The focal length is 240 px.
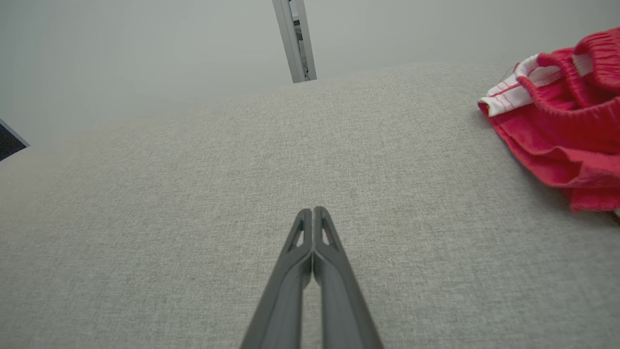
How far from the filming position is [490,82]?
0.836 ft

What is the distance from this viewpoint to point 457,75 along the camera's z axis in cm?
28.0

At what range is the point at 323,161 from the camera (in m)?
0.20

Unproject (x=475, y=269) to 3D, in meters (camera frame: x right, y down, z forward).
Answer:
(0.088, 0.041, 0.125)

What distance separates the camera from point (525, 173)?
15.9 cm

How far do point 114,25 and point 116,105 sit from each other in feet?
0.74

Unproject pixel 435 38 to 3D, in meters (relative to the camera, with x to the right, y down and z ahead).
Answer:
(0.299, -0.370, 0.558)

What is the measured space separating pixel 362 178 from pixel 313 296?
92 mm

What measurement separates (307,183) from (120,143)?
286mm

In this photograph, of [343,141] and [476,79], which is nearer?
[343,141]

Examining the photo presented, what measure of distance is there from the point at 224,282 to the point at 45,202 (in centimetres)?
25.9

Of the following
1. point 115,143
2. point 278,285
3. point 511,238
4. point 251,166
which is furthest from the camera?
point 115,143

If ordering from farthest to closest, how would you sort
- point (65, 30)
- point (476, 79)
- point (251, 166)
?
point (65, 30)
point (476, 79)
point (251, 166)

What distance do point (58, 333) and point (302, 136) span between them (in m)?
0.23

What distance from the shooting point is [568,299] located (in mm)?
108

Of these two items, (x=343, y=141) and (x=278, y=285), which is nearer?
(x=278, y=285)

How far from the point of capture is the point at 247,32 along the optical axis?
56.5cm

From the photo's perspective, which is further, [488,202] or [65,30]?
[65,30]

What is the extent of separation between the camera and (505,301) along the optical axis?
0.11 metres

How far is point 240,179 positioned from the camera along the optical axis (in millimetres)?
204

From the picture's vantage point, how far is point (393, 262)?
0.14 metres

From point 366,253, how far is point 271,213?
2.82 inches

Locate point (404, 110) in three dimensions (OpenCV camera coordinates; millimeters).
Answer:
(95, -83, 237)
